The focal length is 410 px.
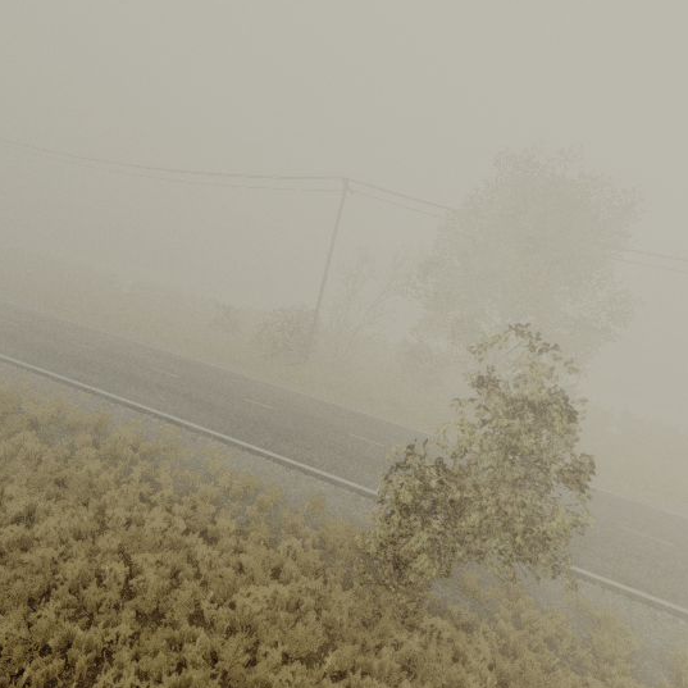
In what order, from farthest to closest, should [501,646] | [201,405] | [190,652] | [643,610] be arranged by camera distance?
[201,405]
[643,610]
[501,646]
[190,652]

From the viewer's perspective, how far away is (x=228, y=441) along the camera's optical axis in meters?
14.1

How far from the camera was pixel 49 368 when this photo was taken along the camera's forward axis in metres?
16.5

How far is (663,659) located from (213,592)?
9.86 metres

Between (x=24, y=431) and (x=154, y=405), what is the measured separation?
4.70 meters

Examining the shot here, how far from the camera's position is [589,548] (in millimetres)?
12600

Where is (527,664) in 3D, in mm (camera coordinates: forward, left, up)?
(7919, -3493, -6164)

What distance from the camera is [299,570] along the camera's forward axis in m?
8.94

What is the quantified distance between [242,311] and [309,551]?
30478 millimetres

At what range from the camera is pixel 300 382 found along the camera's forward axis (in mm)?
23200

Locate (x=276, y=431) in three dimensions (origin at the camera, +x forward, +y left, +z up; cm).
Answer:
(1555, 264, -338)

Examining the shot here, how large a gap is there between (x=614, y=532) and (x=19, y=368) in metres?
23.0

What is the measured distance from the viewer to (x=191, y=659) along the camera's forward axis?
21.6 feet

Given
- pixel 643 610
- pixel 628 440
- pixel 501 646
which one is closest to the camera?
pixel 501 646

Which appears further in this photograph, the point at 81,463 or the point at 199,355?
the point at 199,355

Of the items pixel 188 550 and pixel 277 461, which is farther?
pixel 277 461

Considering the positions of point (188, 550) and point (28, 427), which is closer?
point (188, 550)

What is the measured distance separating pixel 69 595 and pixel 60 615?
72 cm

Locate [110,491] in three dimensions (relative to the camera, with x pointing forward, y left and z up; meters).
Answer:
(9.48, 5.61, -3.55)

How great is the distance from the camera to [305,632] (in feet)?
24.2

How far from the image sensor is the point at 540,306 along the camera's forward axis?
20.3 meters
